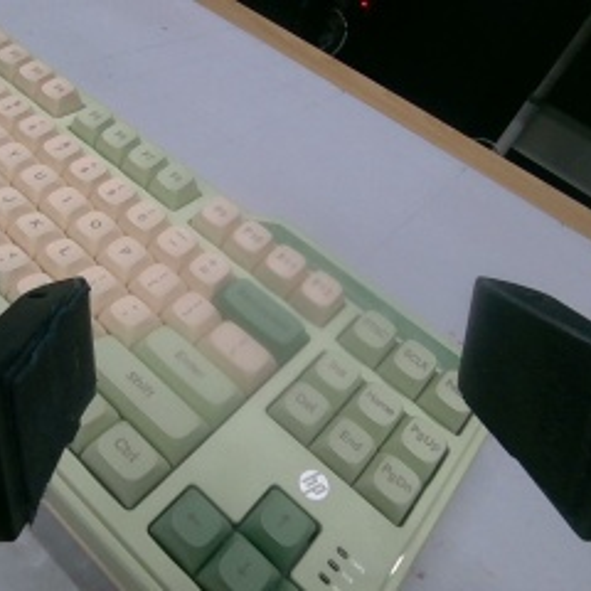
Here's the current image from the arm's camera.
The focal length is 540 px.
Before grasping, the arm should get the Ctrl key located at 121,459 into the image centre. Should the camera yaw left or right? Left
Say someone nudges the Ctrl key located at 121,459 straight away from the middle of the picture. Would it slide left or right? Left
